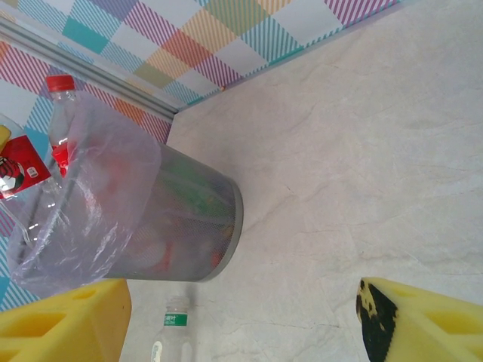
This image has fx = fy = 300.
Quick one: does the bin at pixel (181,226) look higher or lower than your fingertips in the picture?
Higher.
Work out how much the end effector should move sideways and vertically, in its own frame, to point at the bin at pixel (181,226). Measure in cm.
8.5 cm left / 17.6 cm down.
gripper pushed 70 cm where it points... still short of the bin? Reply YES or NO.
NO.
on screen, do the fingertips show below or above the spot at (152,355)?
Above.
